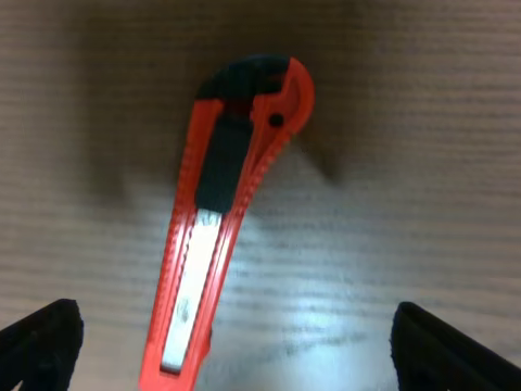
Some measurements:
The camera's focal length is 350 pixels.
Is the red utility knife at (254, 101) beyond where the jaws end up after a 3 centimeters advance along their pointing direction? True or false? Answer: True
need the TCP aimed at the red utility knife, camera frame up or down? Answer: up
Tell me the sideways distance I'd have to cover to line up with the red utility knife. (Unit: cm) Answer: 0.8 to the right
